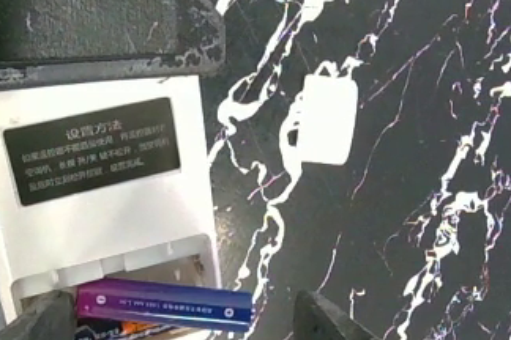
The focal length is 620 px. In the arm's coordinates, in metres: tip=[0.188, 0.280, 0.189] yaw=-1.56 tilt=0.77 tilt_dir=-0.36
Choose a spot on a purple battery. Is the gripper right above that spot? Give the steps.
Purple battery: pixel (109, 298)
Spot straight below the gripper: (186, 310)
Error right in the picture: about -0.018 m
Error up in the picture: about 0.004 m
Picture right, in the arm's axes = (cos(yaw), sin(yaw)) = (cos(-1.56), sin(-1.56)) = (0.011, -1.000)
Picture up, in the arm's axes = (-sin(yaw), cos(yaw)) = (1.000, 0.011)
Move = error right * picture right + error up * picture up = -0.018 * (0.011, -1.000) + 0.004 * (1.000, 0.011) = (0.004, 0.018) m
New position = tip + move = (0.188, 0.280) + (0.004, 0.018) = (0.192, 0.298) m
Length of the move = sqrt(0.004^2 + 0.018^2) = 0.018 m
Lined up (within 0.02 m)? 0.018 < 0.02, so yes
